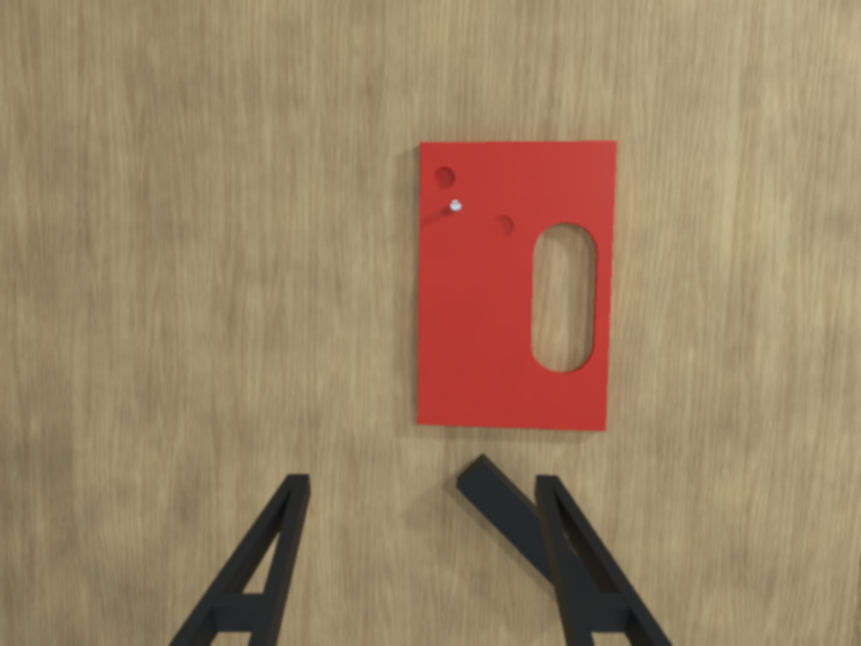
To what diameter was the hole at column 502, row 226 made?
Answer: 0.6 inches
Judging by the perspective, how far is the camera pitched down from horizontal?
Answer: 82°
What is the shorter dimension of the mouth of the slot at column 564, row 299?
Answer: 1.6 inches
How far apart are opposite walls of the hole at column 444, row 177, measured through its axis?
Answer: 0.6 inches
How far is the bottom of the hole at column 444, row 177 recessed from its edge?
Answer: 0.2 inches
